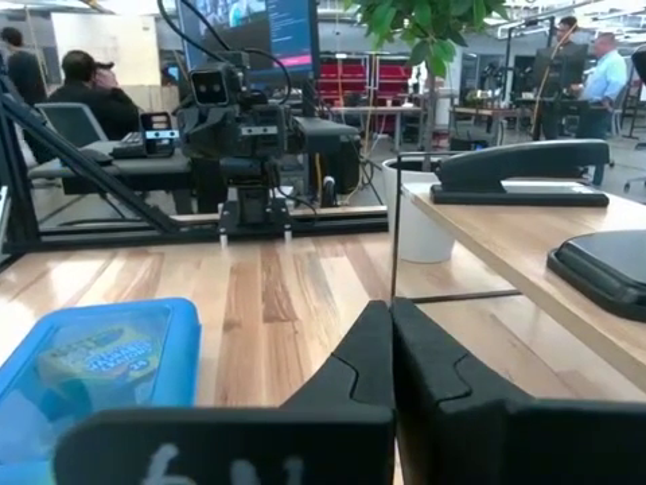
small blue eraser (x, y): Not in the image.
depth of point (271, 53): 108.3cm.
more distant: point (65, 324) or point (518, 58): Point (518, 58).
box (x, y): (82, 371)
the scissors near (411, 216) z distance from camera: Scissors not found.
